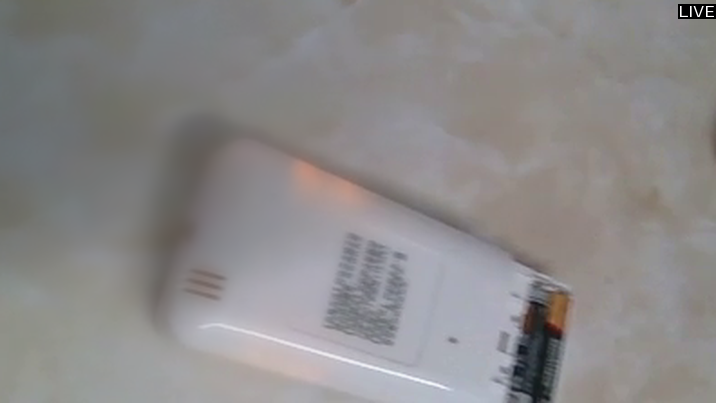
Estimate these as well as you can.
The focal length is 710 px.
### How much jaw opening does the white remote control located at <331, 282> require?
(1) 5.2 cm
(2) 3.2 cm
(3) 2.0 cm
1

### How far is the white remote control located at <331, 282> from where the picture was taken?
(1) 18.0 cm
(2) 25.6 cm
1

